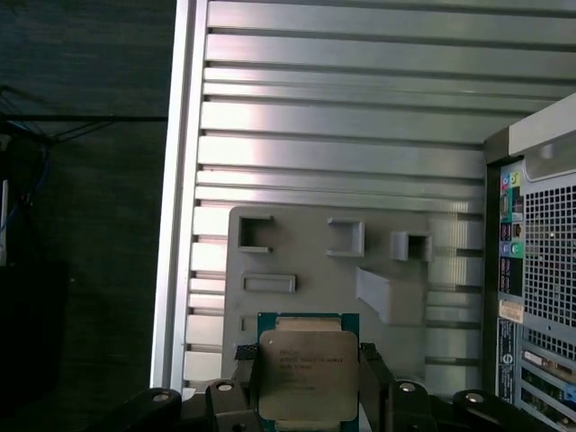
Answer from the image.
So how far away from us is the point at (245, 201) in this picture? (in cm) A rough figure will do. It's about 40 centimeters away.
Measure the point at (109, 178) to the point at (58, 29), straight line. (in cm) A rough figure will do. approx 60 centimeters
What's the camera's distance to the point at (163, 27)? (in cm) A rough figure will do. It's about 129 centimeters away.
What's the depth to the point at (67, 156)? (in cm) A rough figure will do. I'd say 126 centimeters.
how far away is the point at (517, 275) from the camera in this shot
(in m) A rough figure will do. I'd estimate 0.34 meters.
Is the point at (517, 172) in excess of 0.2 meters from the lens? yes
